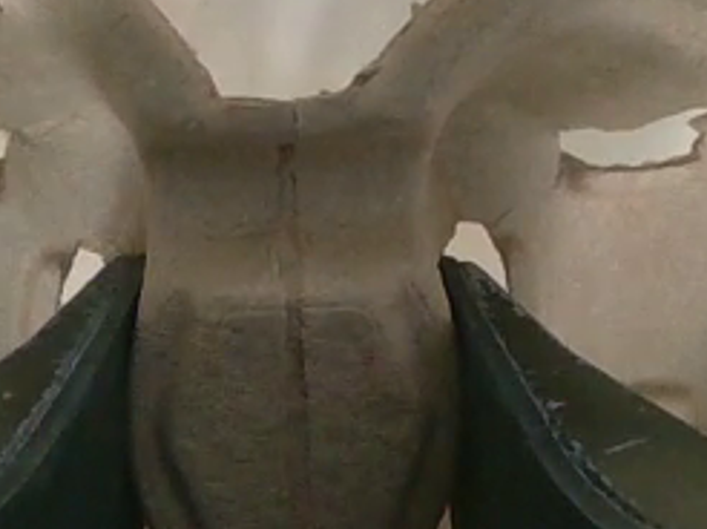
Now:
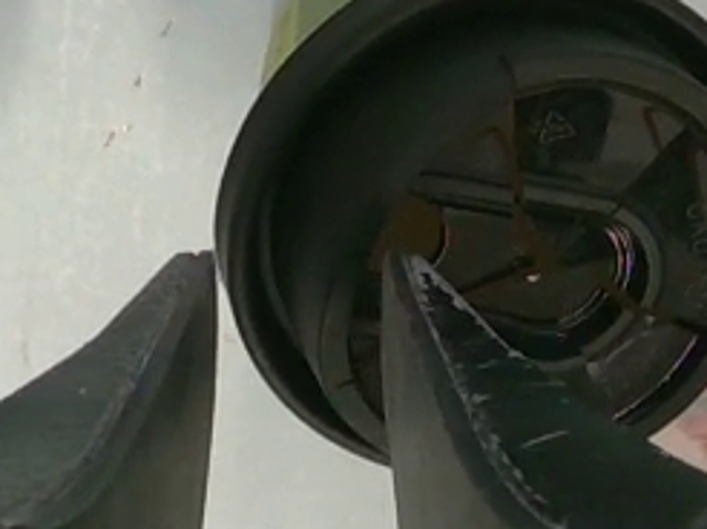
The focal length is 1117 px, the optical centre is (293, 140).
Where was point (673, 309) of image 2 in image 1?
moved
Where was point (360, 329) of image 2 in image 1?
moved
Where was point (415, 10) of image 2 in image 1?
out of view
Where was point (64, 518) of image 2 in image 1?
on the gripper
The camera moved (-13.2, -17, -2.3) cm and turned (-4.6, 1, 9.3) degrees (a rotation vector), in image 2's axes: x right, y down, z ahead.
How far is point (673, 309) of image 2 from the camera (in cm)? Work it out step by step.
Same point in image 1: it moved, so can't triangulate
Depth by eye ≈ 16.7 cm
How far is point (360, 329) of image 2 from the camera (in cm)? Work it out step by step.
Same point in image 1: it moved, so can't triangulate
Depth by eye ≈ 16.1 cm
